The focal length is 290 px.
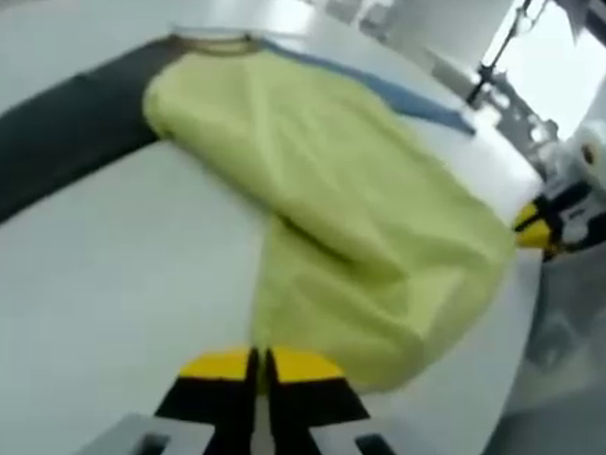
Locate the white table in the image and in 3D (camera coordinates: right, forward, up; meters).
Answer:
[53,315], at (-0.109, 0.092, -0.041)

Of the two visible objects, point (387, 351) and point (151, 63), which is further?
point (151, 63)

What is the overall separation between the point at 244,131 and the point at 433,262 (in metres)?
0.165

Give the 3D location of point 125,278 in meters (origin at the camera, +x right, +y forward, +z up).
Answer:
(-0.082, 0.119, -0.024)

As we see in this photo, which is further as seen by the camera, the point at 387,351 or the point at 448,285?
the point at 448,285

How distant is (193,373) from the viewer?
84mm

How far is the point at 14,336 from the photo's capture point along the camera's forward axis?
0.250ft

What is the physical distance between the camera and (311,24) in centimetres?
64.4

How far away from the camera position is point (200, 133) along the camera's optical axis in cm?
18.7

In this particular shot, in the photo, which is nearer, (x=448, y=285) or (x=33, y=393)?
(x=33, y=393)

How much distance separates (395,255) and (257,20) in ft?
1.888

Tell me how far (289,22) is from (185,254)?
65.6 cm

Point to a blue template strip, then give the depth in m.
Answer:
[413, 103], 0.451 m

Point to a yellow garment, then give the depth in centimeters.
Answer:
[344,204], 17.8 centimeters

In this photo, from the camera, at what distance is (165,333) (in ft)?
0.369

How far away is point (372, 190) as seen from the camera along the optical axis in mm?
228

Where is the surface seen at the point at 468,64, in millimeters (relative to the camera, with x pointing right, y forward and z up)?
(2683, 3569, 2460)

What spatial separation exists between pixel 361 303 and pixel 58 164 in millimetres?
200

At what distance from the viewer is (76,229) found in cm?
12.1

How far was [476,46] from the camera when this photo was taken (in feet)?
10.952
